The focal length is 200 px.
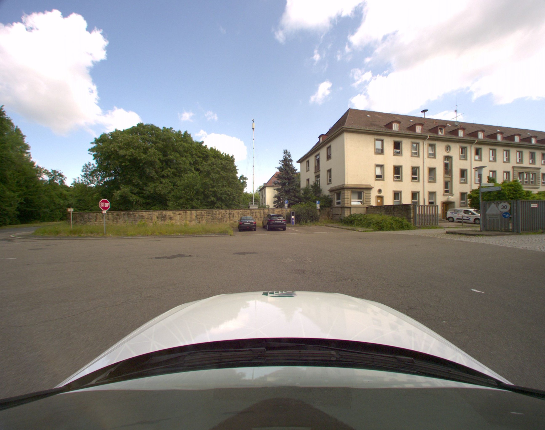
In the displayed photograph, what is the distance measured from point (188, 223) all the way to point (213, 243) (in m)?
13.0

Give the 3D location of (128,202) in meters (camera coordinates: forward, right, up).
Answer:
(35.08, -25.33, 1.86)

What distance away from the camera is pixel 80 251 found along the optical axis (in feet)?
28.4

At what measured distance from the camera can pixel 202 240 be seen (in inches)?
500

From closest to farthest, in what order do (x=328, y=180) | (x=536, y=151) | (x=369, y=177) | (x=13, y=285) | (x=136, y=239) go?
(x=13, y=285) → (x=136, y=239) → (x=369, y=177) → (x=328, y=180) → (x=536, y=151)

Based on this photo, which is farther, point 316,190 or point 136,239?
point 316,190

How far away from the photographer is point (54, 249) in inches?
384

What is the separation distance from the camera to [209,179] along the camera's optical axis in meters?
35.8

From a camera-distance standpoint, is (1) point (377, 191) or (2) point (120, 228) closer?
(2) point (120, 228)

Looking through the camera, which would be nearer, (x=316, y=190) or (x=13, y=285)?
(x=13, y=285)

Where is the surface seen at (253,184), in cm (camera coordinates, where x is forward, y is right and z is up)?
(5488, -621, 767)

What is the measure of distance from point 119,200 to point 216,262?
4152cm

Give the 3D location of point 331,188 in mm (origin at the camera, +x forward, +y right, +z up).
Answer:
(28926, 7864, 3504)

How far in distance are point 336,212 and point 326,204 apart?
6.72 feet

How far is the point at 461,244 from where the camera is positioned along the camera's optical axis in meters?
9.23

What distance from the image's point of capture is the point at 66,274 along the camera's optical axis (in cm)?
504

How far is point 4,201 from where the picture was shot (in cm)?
3275

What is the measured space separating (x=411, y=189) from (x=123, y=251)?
3257 cm

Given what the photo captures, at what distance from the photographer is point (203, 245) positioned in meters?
9.69

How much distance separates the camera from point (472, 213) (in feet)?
79.1

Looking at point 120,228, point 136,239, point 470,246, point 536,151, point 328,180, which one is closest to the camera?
point 470,246

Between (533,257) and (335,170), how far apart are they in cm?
2297

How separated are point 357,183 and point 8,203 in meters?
56.2
